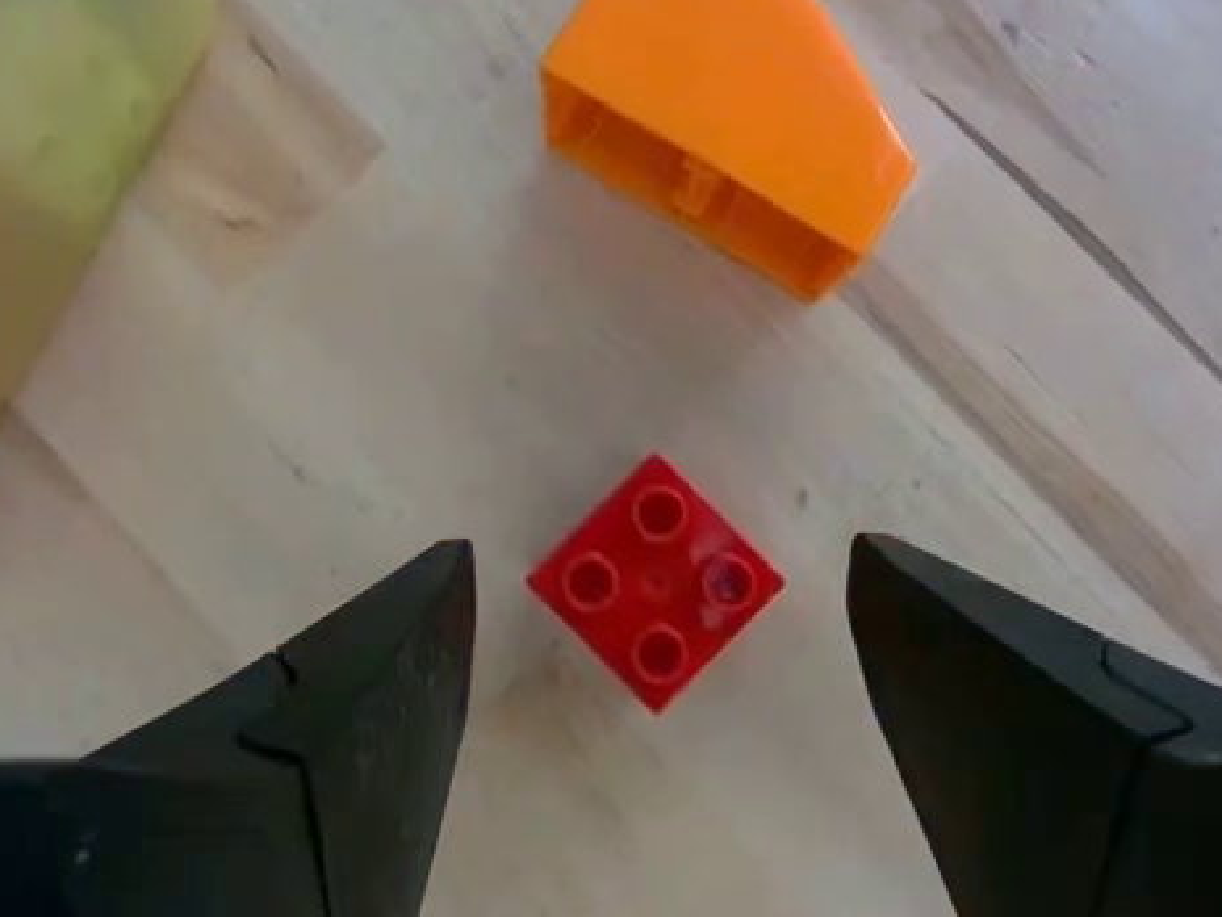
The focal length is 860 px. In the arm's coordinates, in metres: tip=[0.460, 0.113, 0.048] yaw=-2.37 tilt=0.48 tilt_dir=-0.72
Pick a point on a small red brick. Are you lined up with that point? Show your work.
Small red brick: pixel (658, 581)
Going straight down, the gripper lands at: (674, 575)
Offset right in the image ≈ -0.003 m
Offset up in the image ≈ -0.001 m
Image right, in the arm's axes = (cos(yaw), sin(yaw)) = (cos(-2.37), sin(-2.37)) = (-0.717, -0.697)
Image up, in the arm's axes = (-sin(yaw), cos(yaw)) = (0.697, -0.717)
Move = offset right × image right + offset up × image up = -0.003 × (-0.717, -0.697) + (-0.001) × (0.697, -0.717) = (0.001, 0.003) m
New position = tip + move = (0.460, 0.113) + (0.001, 0.003) = (0.461, 0.116) m
Distance to move = √(0.001² + 0.003²) = 0.003 m
Lined up (within 0.02 m)? 0.003 < 0.02, so yes
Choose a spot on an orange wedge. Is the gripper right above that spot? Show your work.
Orange wedge: pixel (734, 116)
Going straight down, the gripper lands at: (674, 575)
Offset right in the image ≈ 0.009 m
Offset up in the image ≈ 0.075 m
Image right, in the arm's axes = (cos(yaw), sin(yaw)) = (cos(-2.37), sin(-2.37)) = (-0.717, -0.697)
Image up, in the arm's axes = (-sin(yaw), cos(yaw)) = (0.697, -0.717)
Move = offset right × image right + offset up × image up = 0.009 × (-0.717, -0.697) + 0.075 × (0.697, -0.717) = (0.046, -0.060) m
New position = tip + move = (0.460, 0.113) + (0.046, -0.060) = (0.506, 0.053) m
Distance to move = √(0.046² + (-0.060)²) = 0.076 m
Lined up (within 0.02 m)? 0.076 ≥ 0.02, so no
